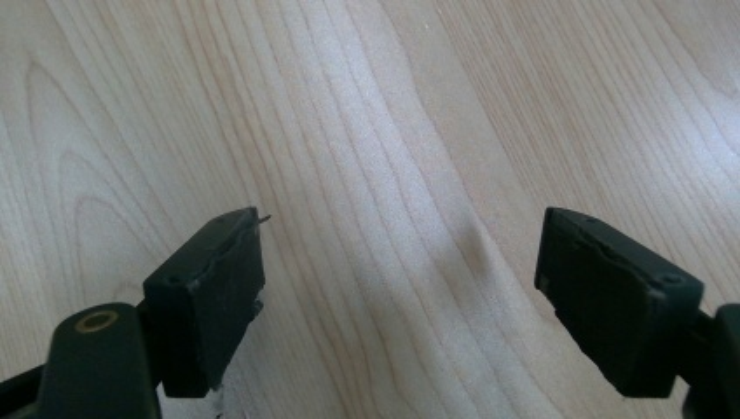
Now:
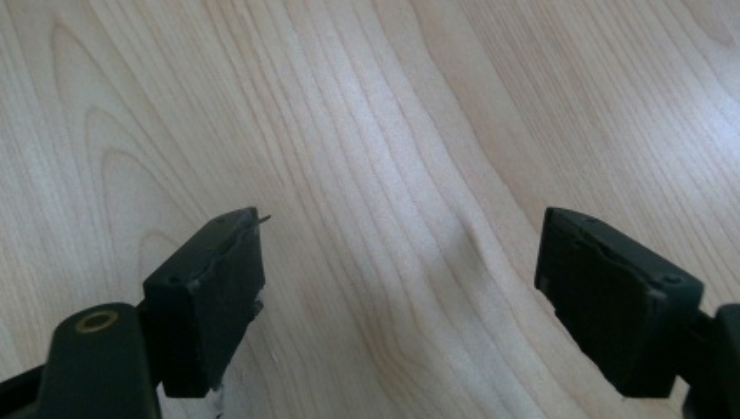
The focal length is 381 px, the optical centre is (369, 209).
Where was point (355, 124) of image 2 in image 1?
[339, 174]
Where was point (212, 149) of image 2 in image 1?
[190, 197]
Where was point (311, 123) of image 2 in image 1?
[294, 171]
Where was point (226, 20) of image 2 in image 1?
[209, 61]
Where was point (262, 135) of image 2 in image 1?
[243, 184]
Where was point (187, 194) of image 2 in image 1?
[163, 245]
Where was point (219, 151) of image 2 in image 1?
[197, 199]
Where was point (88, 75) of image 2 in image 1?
[63, 118]
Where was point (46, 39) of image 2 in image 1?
[21, 78]
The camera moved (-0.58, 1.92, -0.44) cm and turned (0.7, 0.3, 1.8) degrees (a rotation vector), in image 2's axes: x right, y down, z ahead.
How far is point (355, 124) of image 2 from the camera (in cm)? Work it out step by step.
In image 1: (339, 174)
Lens distortion: small
With the camera's turn undone = (339, 174) rotated by (-0.7, -0.3, -1.8) degrees = (336, 180)
Disparity in y = 180 - 124 = 56 px
Pixels from centre = 180 - 209 = -29 px
Depth = (focal length · move down - pixels from centre · move ahead) / disparity = (381 · 1.92 - (-29) · (-0.44)) / 56 = (731.52 - 12.76) / 56 = 718.76 / 56 = 12.8 cm
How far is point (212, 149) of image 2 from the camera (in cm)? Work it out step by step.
In image 1: (190, 197)
Lens distortion: small
With the camera's turn undone = (190, 197) rotated by (-0.7, -0.3, -1.8) degrees = (187, 207)
Disparity in y = 207 - 149 = 58 px
Pixels from centre = 207 - 209 = -2 px
Depth = (focal length · move down - pixels from centre · move ahead) / disparity = (381 · 1.92 - (-2) · (-0.44)) / 58 = (731.52 - 0.88) / 58 = 730.64 / 58 = 12.6 cm
